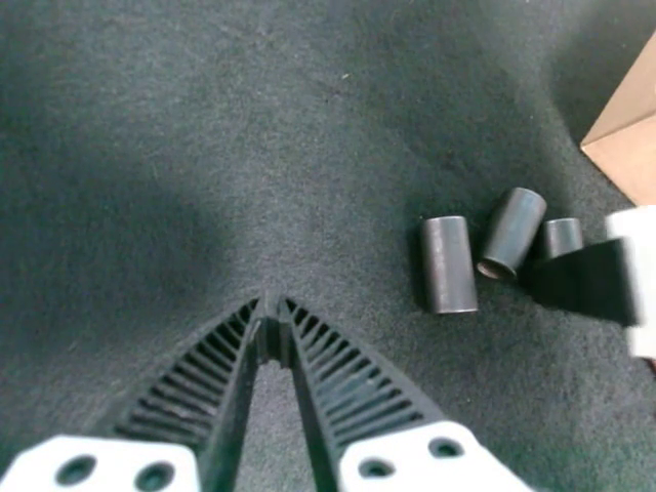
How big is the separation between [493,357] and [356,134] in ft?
0.319

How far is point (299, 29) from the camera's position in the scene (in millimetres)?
183

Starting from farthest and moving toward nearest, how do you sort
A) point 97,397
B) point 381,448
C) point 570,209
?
point 570,209 → point 97,397 → point 381,448

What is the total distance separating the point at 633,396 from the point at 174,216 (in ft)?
0.613

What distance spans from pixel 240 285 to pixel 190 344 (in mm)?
54

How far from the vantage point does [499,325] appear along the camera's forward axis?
0.176 m

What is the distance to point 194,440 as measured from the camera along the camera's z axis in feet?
0.271

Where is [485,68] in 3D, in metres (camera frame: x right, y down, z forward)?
(0.071, -0.072, 0.198)

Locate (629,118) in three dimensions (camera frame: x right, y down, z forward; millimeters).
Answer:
(123, -47, 183)

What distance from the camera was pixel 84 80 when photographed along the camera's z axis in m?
0.160

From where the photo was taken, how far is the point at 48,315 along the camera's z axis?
141 millimetres

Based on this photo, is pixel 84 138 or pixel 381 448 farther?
pixel 84 138

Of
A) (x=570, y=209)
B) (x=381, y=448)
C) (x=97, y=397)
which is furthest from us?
(x=570, y=209)

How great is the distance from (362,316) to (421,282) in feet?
0.088

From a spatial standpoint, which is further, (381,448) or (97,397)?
(97,397)

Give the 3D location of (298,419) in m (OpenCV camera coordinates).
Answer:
(-0.006, 0.059, 0.151)

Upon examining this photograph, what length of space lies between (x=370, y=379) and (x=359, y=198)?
0.292 feet

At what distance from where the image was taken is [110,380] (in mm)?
141

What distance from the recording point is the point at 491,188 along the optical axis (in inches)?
7.39

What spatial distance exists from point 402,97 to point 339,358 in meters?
0.122

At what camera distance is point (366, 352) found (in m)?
0.102

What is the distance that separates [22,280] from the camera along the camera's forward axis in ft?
0.464

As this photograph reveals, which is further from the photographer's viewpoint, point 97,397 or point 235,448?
point 97,397
